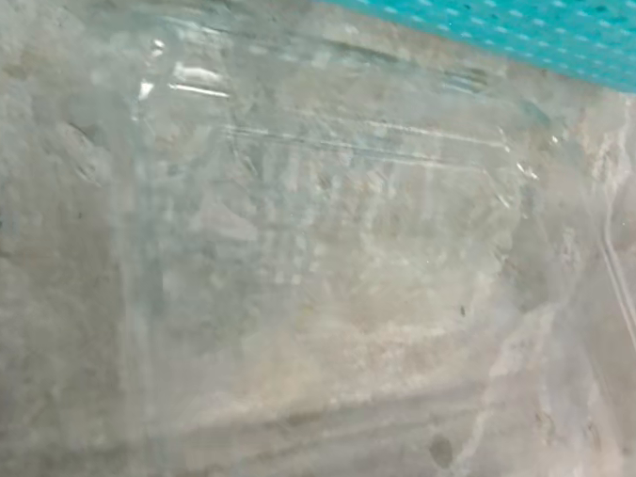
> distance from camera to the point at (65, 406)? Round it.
14 cm.
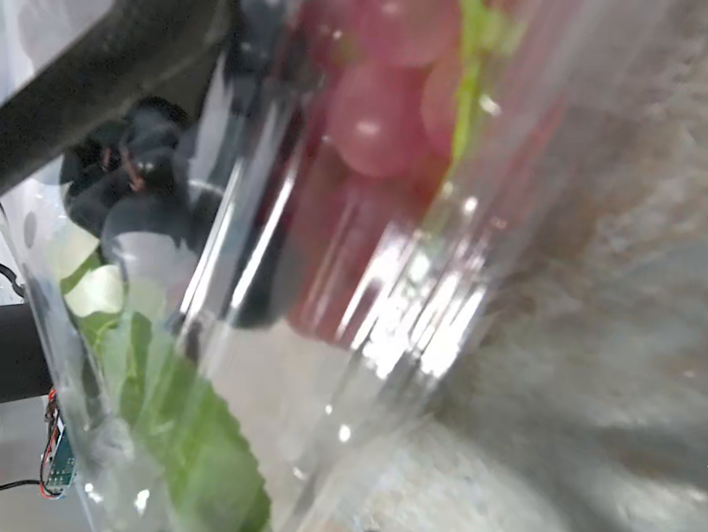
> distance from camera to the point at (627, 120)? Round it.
10 cm.
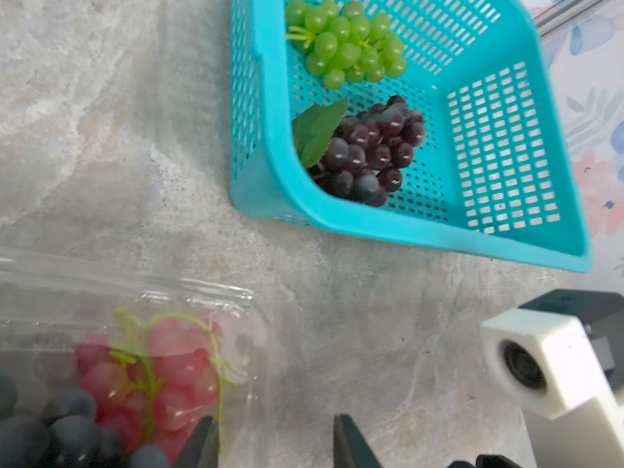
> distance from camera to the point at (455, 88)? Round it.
43 cm.
